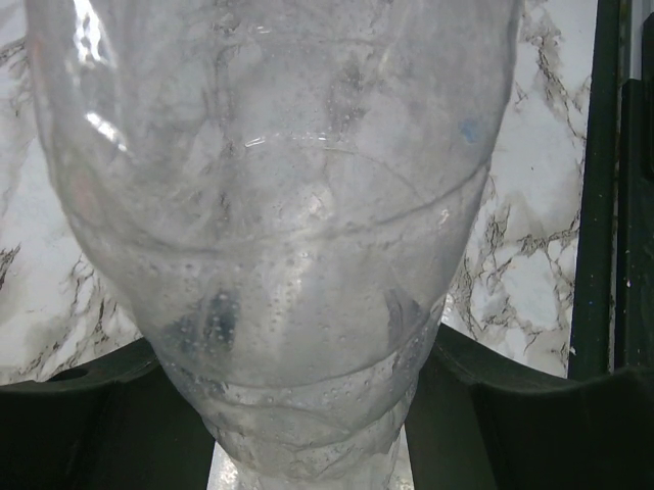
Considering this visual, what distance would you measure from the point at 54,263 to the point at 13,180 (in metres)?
0.079

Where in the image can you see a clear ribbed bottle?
(285,204)

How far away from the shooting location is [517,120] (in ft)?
1.107

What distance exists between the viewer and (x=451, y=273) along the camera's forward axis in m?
0.282

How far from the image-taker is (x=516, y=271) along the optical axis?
0.936ft

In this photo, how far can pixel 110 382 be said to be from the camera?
2.69 inches

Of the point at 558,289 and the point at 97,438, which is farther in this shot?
the point at 558,289

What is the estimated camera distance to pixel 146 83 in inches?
13.64

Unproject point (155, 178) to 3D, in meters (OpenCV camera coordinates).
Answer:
(-0.141, -0.058, 0.323)

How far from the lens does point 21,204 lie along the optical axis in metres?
0.282

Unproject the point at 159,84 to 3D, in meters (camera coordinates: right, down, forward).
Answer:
(-0.149, -0.145, 0.347)

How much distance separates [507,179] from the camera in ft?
1.030

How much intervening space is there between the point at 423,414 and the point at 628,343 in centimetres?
25.0

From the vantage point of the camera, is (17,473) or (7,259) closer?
(17,473)

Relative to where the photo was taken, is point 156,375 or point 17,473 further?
point 156,375

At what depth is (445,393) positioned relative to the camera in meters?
0.083

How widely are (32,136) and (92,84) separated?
0.074 m

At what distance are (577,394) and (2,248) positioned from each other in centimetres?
33.8
